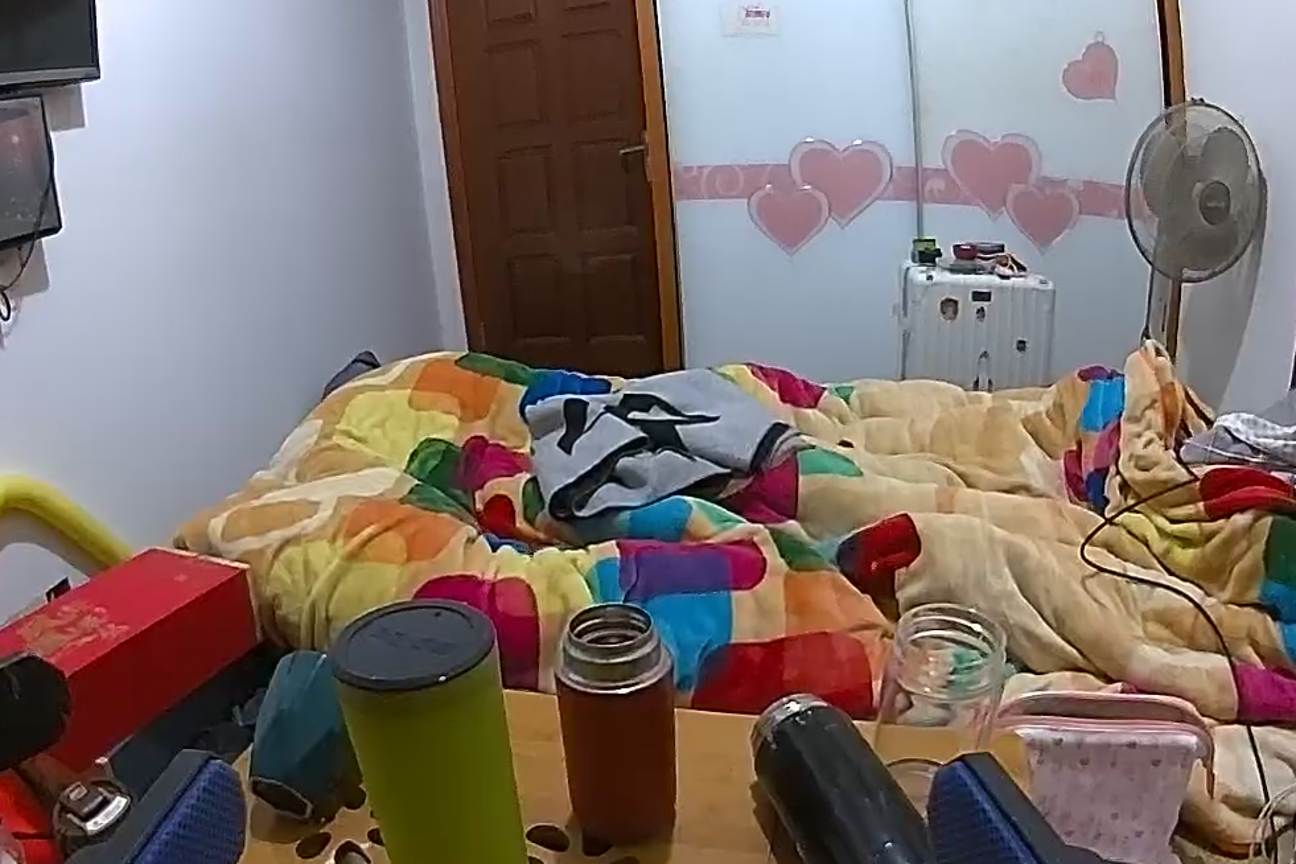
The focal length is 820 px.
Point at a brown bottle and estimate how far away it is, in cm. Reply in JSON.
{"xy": [608, 674], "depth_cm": 38.8}
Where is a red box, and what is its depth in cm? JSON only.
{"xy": [145, 633], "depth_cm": 67.3}
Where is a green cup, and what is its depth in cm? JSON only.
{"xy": [416, 669], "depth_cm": 28.5}
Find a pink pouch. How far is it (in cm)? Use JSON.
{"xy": [1107, 757], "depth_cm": 51.6}
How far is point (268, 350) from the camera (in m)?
2.08
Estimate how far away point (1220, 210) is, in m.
1.28
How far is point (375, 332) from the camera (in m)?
2.66
